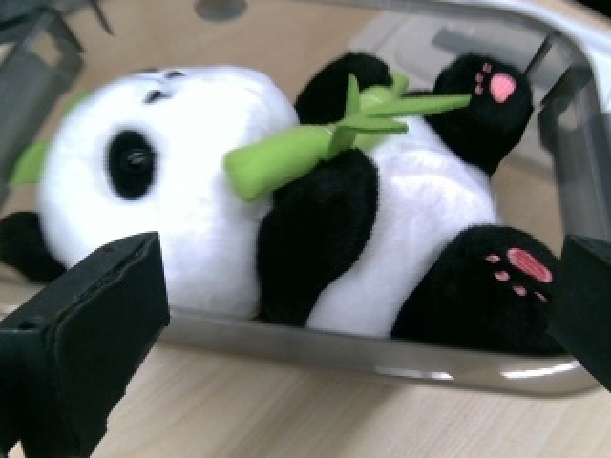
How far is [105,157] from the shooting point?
162 mm

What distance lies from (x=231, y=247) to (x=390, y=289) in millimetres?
60

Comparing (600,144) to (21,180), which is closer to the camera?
(600,144)

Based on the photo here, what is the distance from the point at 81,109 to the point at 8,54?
40mm

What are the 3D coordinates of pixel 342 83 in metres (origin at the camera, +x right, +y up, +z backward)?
(0.017, 0.067, -0.188)

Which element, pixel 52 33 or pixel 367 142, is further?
pixel 52 33

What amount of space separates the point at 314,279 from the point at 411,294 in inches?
1.39

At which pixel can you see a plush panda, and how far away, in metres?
(298, 212), 0.146 metres

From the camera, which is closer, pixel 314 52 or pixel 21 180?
pixel 21 180

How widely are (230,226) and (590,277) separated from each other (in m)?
0.114

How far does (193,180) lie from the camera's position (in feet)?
0.498

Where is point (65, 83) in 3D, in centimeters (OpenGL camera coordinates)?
(-11.1, 6.8, -19.3)

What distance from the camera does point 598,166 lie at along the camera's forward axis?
142mm

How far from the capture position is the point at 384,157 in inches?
6.37

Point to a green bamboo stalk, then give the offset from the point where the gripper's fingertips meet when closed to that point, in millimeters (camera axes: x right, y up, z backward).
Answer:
(298, 157), offset (-17, 31, -29)

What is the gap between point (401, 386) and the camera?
230 millimetres

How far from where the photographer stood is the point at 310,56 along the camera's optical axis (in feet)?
1.151

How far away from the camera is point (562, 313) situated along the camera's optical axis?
0.084 meters

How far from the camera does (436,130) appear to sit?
17.8 cm
